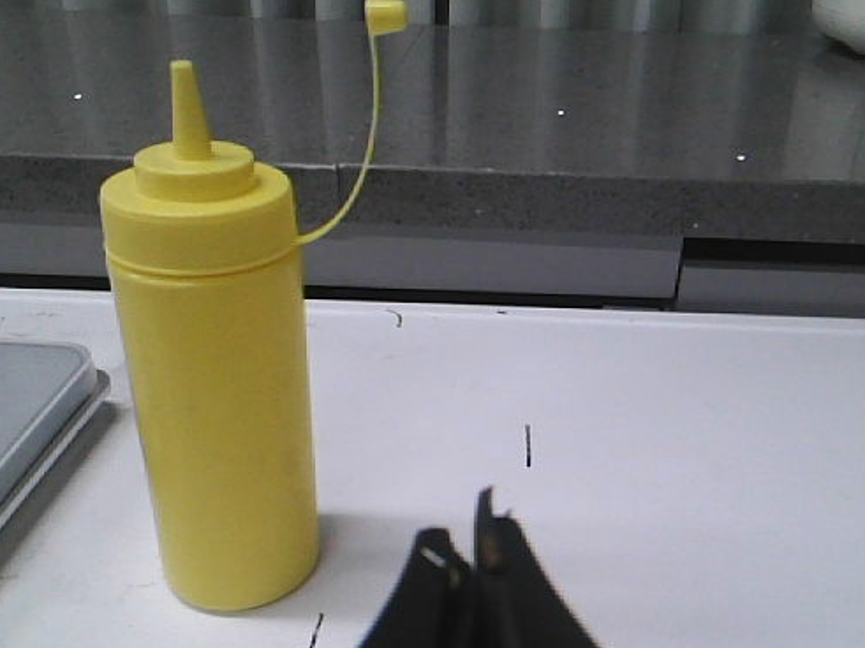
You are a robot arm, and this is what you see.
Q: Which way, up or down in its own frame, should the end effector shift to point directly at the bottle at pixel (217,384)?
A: Down.
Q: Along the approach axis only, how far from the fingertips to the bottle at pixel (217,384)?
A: ~17.1 cm.
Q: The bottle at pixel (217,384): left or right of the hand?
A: Left.
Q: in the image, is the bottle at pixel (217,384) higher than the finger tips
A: Yes.
